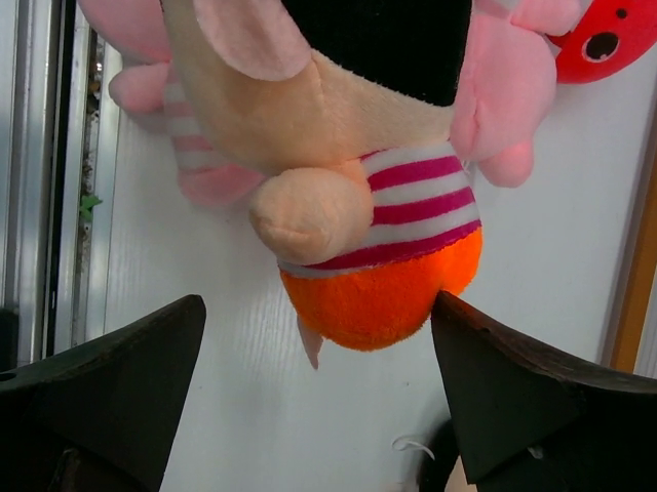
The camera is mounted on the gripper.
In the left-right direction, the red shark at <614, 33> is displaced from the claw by 210 mm to the right.
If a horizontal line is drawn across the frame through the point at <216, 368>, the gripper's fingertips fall above it.
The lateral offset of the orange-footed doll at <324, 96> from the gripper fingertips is 4 mm to the right.
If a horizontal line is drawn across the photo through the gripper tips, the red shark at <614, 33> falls above it.
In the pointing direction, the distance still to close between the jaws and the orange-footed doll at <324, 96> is 17 mm.
